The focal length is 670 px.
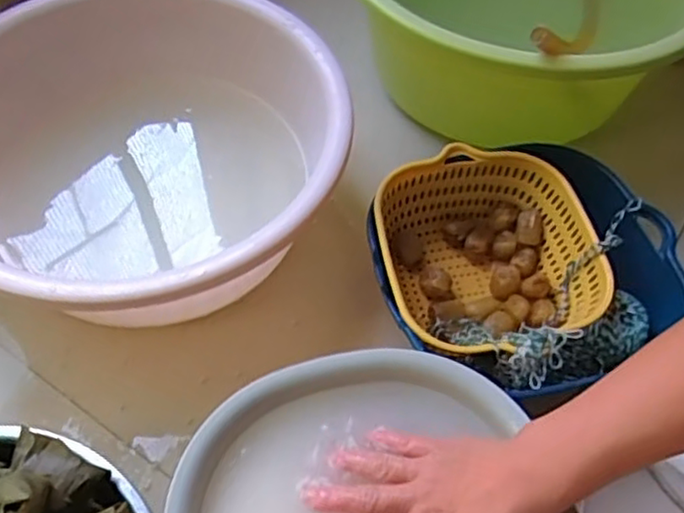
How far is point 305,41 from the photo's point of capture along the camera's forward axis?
650mm

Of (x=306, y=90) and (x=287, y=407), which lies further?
(x=306, y=90)

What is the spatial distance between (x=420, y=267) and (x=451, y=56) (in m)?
0.201

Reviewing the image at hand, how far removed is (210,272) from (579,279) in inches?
13.22

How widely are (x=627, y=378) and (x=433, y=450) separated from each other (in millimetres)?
145

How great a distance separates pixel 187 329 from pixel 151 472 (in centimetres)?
13.1

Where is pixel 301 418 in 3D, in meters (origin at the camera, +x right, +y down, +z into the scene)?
(-0.031, 0.123, 0.505)

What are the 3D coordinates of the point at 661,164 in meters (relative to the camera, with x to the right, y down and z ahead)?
(0.385, -0.111, 0.805)

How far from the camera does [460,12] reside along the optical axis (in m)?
1.037

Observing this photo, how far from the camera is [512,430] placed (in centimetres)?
49.4

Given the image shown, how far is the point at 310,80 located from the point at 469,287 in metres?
0.253

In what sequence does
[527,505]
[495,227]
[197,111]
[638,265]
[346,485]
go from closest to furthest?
[527,505] → [346,485] → [638,265] → [495,227] → [197,111]

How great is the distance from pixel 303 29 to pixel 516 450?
1.445ft

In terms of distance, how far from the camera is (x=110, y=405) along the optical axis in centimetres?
59.5

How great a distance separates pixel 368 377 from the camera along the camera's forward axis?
514 mm

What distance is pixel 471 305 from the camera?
623 millimetres

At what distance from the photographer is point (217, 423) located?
1.584 ft

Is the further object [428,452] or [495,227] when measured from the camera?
[495,227]

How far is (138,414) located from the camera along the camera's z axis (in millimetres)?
595

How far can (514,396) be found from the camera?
19.75 inches

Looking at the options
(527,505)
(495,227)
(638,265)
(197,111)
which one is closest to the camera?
(527,505)

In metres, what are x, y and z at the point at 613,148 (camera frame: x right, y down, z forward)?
(0.326, -0.129, 0.803)

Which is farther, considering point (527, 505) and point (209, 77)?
point (209, 77)
